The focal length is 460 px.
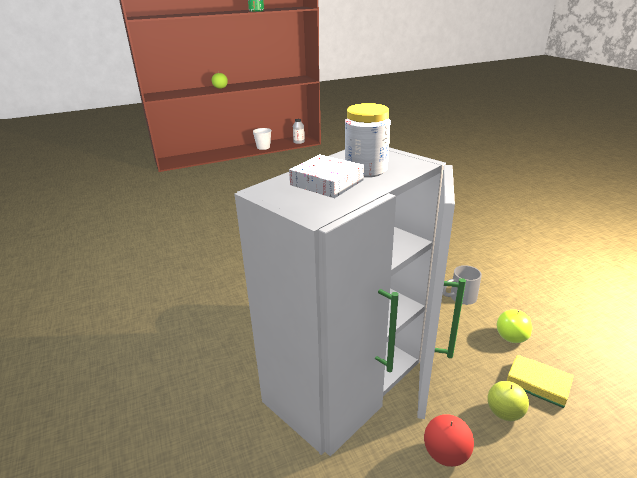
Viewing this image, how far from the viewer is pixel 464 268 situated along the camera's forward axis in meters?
1.188

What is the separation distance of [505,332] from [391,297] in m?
0.452

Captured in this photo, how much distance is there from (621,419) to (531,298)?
0.372 meters

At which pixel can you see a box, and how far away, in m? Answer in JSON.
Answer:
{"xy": [326, 175], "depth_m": 0.669}

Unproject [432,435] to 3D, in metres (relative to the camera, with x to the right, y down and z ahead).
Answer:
(0.193, 0.334, 0.773)

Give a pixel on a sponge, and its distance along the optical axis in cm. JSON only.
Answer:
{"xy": [540, 380], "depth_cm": 91.3}

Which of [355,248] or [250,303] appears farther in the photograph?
[250,303]

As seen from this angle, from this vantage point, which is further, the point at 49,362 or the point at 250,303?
the point at 49,362

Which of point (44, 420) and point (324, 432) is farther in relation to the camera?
point (44, 420)

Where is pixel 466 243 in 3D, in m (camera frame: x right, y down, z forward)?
(0.462, 0.014, 1.425)

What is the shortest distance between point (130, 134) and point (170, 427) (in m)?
2.010

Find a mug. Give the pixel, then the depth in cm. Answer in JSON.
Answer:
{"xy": [470, 285], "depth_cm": 113.7}

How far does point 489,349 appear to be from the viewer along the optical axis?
103.0 cm

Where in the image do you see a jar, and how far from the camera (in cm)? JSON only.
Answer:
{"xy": [368, 137], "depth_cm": 68.7}

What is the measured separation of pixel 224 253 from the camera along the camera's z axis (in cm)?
141.2

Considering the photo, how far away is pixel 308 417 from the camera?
2.616 feet

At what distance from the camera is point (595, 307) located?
1145 mm

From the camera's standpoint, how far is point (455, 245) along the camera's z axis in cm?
141.6

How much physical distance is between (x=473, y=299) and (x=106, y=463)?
0.884 m

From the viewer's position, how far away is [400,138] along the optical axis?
2.312 m

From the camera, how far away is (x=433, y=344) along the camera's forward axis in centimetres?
77.3
